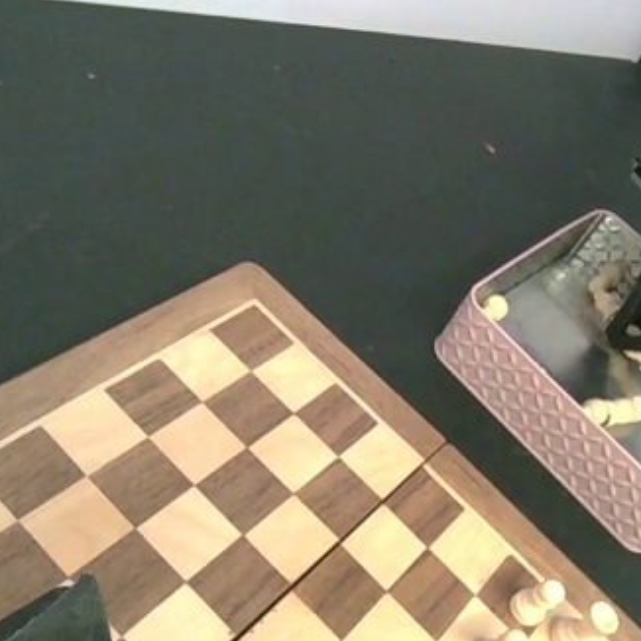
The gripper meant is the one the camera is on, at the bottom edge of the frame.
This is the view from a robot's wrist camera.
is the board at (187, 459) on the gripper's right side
no
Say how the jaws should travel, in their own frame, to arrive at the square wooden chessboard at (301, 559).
Move 1.7 inches left, 5.5 inches down and 7.2 inches forward.
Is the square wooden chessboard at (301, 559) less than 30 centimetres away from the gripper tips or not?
yes
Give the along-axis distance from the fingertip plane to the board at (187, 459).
8.1 inches ahead.
